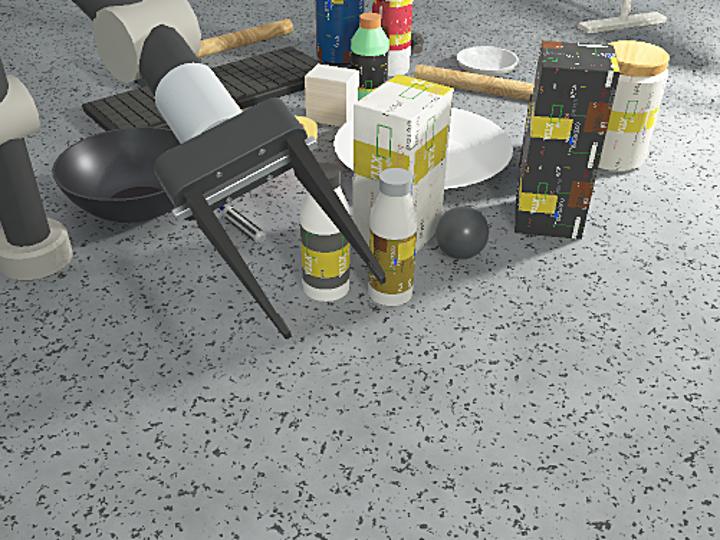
<question>Give the 3D distance separating the screwdriver at pixel <243, 224> and the bowl at pixel <117, 174>.</question>
<answer>19.9 centimeters</answer>
<question>Looking at this photo, is the spot at pixel <82, 66> farther from the camera than the bottle at pixel <324, 246>? Write 1 for yes and 0 for no.</question>
<answer>1</answer>
<question>What is the distance between the camera and the spot at pixel <53, 204>?</question>
<answer>92.5 centimeters</answer>
